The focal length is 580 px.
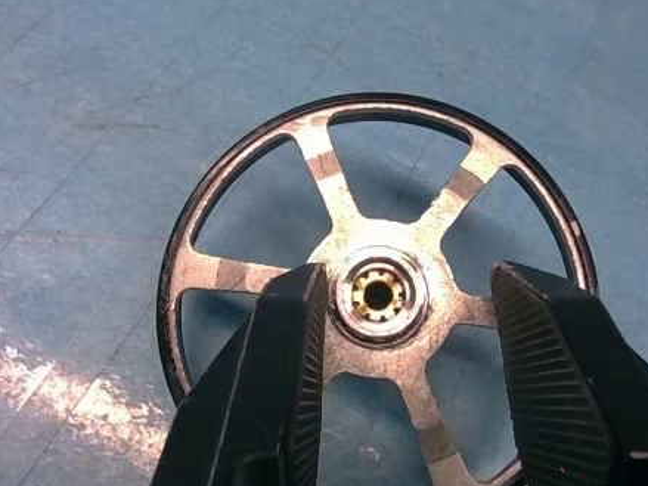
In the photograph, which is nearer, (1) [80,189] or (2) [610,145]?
(1) [80,189]

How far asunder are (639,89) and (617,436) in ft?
0.555

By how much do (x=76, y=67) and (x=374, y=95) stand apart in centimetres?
9.5

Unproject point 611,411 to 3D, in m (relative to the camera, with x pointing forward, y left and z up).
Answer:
(0.063, -0.031, -0.018)

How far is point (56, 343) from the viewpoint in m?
0.128

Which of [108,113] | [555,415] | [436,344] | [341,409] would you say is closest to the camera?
[555,415]

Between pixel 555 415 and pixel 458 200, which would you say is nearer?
pixel 555 415

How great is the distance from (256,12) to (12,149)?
81mm

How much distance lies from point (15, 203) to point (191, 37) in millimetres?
69

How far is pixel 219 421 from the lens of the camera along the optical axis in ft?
0.217

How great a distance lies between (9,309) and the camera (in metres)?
0.130

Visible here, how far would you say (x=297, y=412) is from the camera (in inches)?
2.61

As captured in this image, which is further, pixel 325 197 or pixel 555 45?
pixel 555 45

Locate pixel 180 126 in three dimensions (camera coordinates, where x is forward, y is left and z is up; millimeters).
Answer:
(157, 38, 31)

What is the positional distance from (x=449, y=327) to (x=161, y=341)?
2.20 inches

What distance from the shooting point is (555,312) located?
0.076m

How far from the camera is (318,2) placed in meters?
0.186

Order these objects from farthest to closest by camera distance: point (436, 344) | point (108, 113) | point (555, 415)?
point (108, 113) > point (436, 344) > point (555, 415)

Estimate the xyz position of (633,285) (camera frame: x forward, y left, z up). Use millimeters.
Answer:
(157, -85, -12)

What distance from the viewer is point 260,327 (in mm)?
77

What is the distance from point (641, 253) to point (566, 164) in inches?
1.30

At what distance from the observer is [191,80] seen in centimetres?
16.4

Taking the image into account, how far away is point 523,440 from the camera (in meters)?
0.084
